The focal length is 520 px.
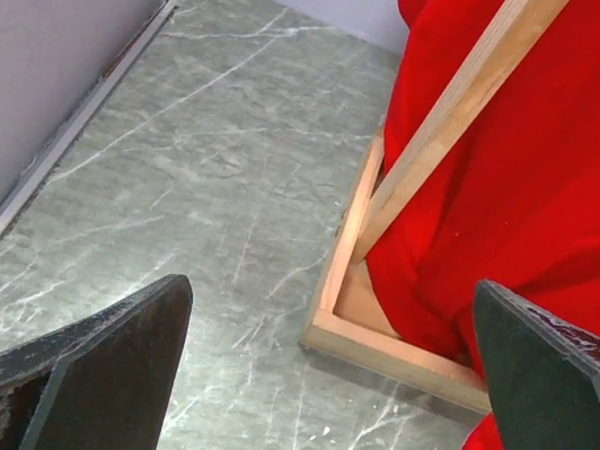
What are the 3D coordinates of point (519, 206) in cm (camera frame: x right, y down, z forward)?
(15.0, -1.3, 34.2)

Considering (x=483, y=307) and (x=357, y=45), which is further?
(x=357, y=45)

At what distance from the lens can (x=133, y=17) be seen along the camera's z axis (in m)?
0.610

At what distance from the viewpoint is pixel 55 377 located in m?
0.087

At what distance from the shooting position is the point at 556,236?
302 mm

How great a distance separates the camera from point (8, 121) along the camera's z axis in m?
0.450

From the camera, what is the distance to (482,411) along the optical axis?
461 mm

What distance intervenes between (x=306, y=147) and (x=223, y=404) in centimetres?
28.6

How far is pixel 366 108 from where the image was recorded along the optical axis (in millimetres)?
626

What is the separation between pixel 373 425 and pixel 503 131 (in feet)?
0.882

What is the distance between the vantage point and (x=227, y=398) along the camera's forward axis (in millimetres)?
428

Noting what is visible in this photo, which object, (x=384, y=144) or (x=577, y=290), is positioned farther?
(x=384, y=144)

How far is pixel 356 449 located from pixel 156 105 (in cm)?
39.4

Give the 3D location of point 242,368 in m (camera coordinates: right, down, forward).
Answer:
(-0.049, 0.122, 0.443)

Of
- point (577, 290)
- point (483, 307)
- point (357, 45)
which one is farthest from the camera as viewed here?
point (357, 45)

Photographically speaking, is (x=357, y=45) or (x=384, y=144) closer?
(x=384, y=144)

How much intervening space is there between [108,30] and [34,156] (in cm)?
16.1

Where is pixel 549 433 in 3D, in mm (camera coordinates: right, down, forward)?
(49, 41, 97)

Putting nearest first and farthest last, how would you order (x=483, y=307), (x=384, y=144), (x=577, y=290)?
(x=483, y=307), (x=577, y=290), (x=384, y=144)

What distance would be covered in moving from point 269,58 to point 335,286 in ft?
1.062

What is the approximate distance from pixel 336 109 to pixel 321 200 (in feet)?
0.438

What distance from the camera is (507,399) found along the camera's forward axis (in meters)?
0.117

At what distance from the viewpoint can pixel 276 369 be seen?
0.448 meters
